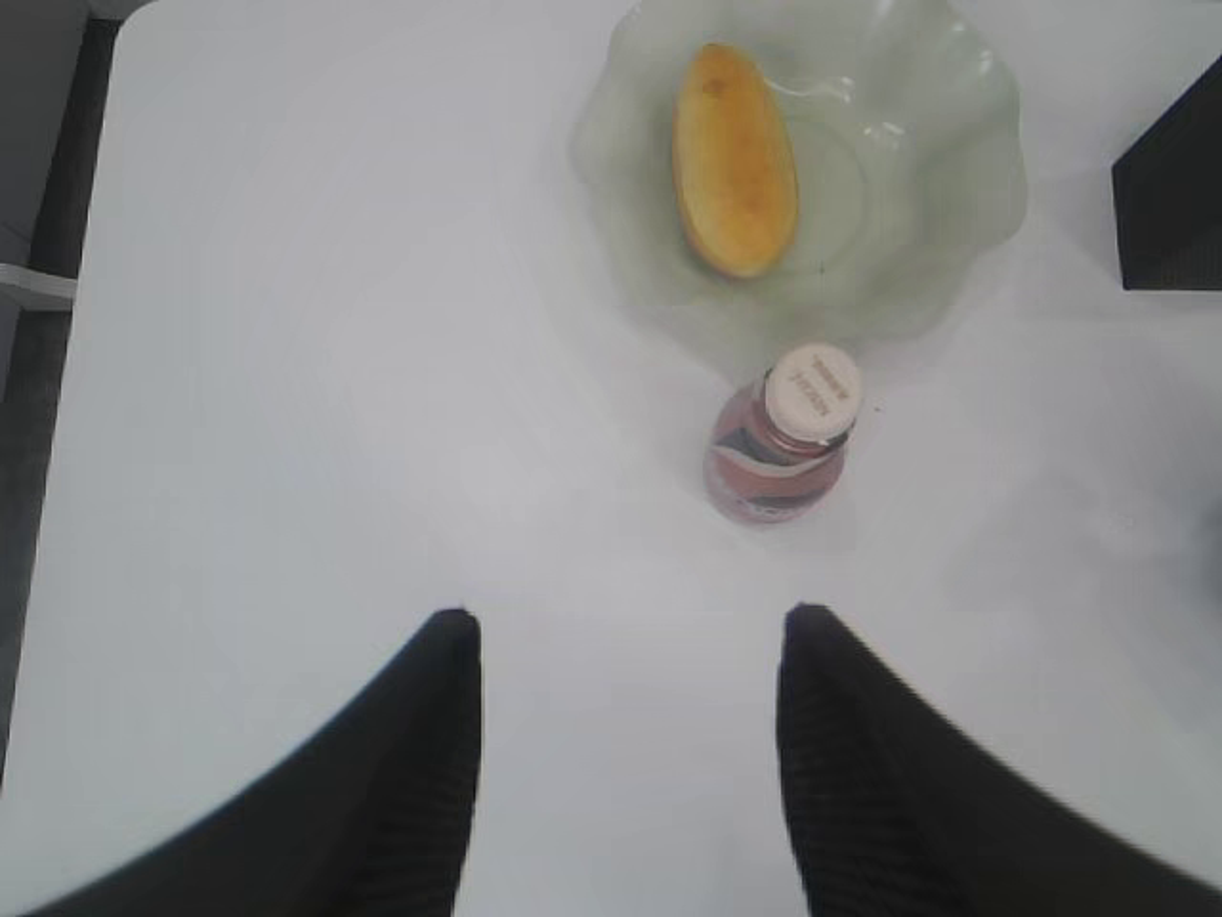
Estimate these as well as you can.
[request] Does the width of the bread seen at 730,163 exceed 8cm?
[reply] No
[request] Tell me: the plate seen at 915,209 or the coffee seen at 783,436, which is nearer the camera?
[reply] Going with the coffee.
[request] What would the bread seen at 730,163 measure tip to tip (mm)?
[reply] I'd say 117mm.
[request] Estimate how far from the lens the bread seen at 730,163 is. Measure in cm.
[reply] That's 44.5cm.
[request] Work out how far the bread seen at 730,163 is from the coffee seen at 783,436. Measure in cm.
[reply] Looks like 17.2cm.
